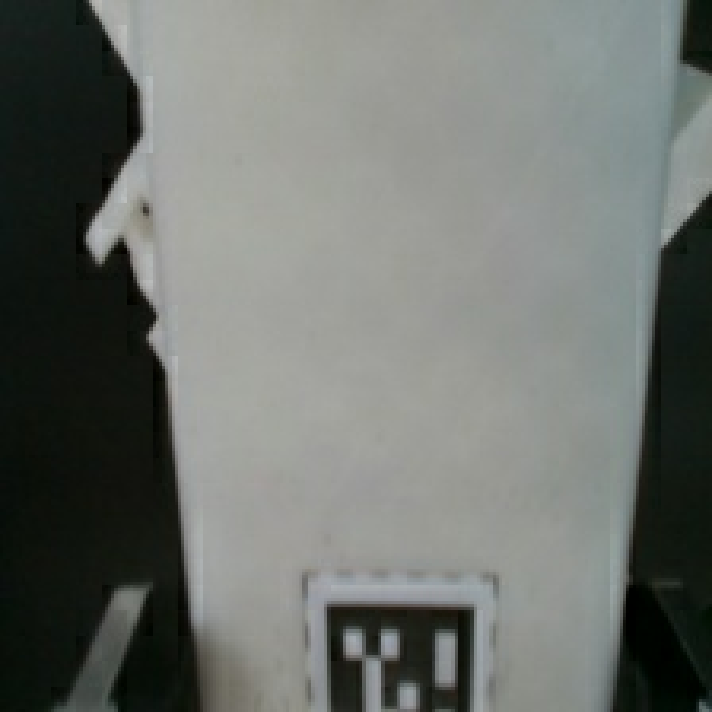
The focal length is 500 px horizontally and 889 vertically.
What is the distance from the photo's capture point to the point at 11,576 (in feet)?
0.769

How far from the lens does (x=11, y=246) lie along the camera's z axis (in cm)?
20.2

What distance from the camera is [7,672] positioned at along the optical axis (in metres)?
0.247
